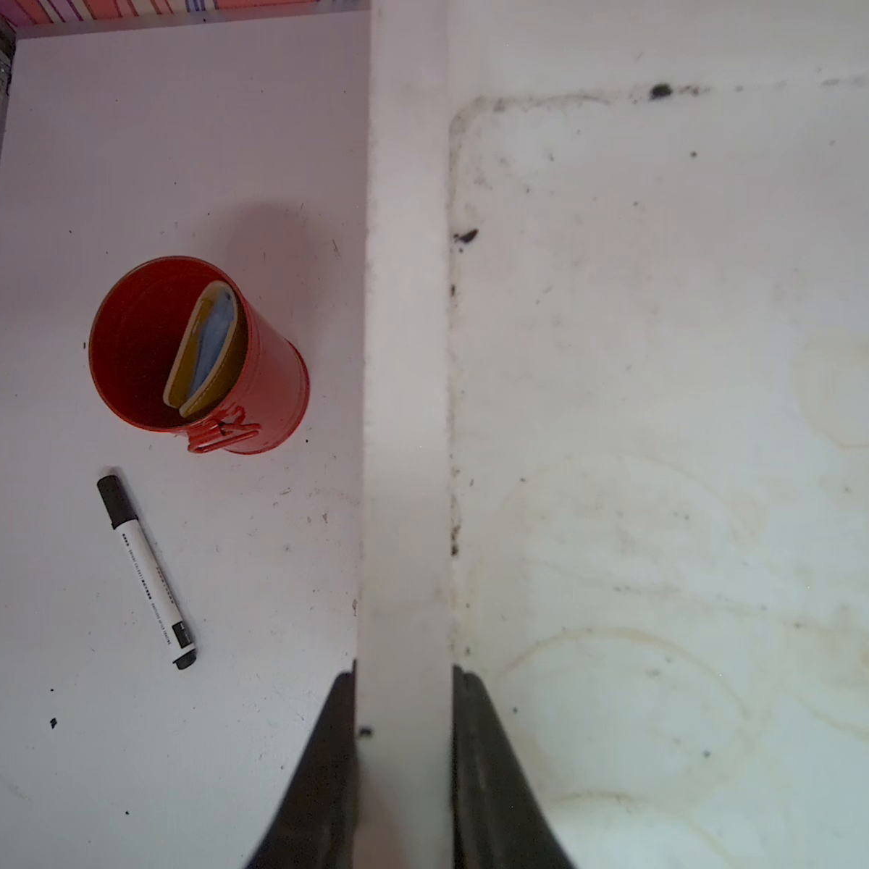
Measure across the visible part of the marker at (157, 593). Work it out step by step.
Real size ≈ 14.7 cm
Edge pixels: (104, 476), (190, 664)
Apparent size = √((190 - 104)² + (664 - 476)²) = 207 px
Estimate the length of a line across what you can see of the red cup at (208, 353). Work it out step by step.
Real size ≈ 8.9 cm
Edge pixels: (132, 424), (254, 311)
Apparent size = √((254 - 132)² + (424 - 311)²) = 166 px
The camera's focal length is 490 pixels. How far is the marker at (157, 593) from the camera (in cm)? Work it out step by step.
Depth = focal length · real size / apparent size = 490 · 14.7 / 207 = 34.8 cm
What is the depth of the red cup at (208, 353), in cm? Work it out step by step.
Depth = focal length · real size / apparent size = 490 · 8.9 / 166 = 26.3 cm
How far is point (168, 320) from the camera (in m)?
0.30
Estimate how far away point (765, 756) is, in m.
0.11
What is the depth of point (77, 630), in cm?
36.7
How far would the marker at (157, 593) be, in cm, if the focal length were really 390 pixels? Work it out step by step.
Depth = focal length · real size / apparent size = 390 · 14.7 / 207 = 27.7 cm
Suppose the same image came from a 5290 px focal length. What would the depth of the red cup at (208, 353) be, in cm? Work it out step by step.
Depth = focal length · real size / apparent size = 5290 · 8.9 / 166 = 283.6 cm
